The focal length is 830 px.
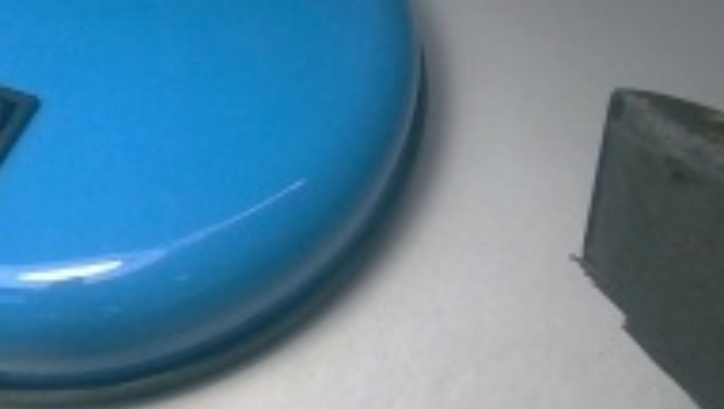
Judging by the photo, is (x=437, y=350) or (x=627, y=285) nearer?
(x=627, y=285)

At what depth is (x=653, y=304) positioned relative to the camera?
0.304ft

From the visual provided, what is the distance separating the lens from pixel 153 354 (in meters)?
0.132

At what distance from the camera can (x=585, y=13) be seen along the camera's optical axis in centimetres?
19.7

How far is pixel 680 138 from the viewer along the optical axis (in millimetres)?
87

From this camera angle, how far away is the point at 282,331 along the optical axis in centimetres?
14.7

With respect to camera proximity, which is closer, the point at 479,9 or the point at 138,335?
the point at 138,335

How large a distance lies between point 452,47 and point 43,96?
0.092m

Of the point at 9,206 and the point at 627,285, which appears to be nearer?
the point at 627,285

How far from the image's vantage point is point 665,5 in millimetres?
201

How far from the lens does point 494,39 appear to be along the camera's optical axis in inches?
7.49

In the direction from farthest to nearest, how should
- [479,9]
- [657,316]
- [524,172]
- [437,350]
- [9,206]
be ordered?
[479,9]
[524,172]
[437,350]
[9,206]
[657,316]

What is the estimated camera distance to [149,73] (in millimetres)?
144

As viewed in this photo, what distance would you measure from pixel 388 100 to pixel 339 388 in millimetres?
51

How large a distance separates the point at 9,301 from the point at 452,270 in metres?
0.079

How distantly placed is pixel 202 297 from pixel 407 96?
5.4 centimetres

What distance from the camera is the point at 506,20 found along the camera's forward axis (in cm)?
19.3

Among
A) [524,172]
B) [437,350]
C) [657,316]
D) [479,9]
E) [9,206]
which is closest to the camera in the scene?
[657,316]

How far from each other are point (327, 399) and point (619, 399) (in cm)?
4.8

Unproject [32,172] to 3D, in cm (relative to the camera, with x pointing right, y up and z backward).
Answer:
(-5.5, 0.5, -13.1)

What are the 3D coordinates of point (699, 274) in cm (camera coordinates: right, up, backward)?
(3.2, -0.6, -8.6)

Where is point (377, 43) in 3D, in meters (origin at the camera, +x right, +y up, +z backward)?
(0.002, 0.030, -0.155)

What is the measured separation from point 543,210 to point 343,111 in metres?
0.046
